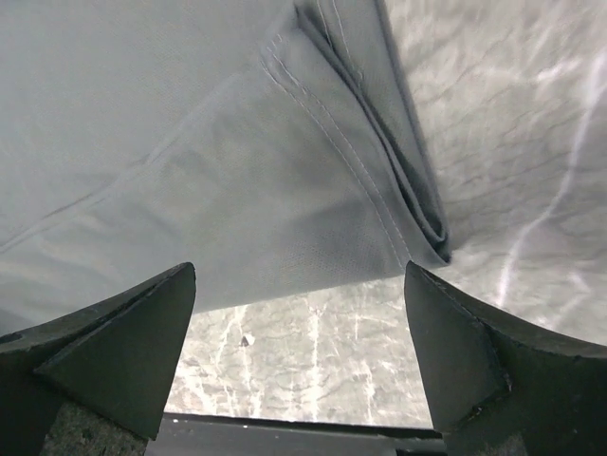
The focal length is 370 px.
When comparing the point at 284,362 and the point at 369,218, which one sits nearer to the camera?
the point at 369,218

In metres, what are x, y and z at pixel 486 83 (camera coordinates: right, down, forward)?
(0.064, -0.052, 0.135)

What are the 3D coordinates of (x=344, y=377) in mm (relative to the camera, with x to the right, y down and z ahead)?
(21, 92, 226)

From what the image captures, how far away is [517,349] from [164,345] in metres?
0.10

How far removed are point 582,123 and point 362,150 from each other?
8.0 cm

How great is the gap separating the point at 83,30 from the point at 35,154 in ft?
0.33

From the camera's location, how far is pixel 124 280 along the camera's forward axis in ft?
0.87

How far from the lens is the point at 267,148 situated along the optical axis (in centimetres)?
18.0

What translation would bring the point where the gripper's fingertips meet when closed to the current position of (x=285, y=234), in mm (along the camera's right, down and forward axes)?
(-8, -14, 48)

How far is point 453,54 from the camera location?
135mm

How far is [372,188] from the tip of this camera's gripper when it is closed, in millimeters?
52

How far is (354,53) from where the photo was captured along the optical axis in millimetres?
148

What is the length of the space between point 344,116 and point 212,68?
0.220ft

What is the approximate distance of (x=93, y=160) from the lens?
0.23 m

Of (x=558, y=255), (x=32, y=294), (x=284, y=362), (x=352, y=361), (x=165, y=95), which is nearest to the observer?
(x=558, y=255)

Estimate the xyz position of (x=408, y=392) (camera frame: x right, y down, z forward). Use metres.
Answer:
(0.056, 0.095, 0.212)

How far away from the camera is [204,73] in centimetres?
17.5

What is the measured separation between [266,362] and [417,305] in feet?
0.49

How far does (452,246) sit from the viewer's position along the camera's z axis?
0.17 meters

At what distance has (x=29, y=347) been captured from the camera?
0.222 feet

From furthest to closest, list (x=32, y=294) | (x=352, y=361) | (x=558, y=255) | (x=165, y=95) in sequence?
1. (x=32, y=294)
2. (x=352, y=361)
3. (x=165, y=95)
4. (x=558, y=255)

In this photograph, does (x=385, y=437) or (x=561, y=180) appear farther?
(x=385, y=437)

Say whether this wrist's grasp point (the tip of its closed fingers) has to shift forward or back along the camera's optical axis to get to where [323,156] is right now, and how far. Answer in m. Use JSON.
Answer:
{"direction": "forward", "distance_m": 0.021}

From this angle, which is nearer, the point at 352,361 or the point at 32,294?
the point at 352,361

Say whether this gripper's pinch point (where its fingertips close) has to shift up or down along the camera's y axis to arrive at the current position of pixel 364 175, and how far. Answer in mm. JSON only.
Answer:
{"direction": "up", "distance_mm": 41}

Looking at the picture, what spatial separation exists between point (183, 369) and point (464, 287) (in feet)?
0.72

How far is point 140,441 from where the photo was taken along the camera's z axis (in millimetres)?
103
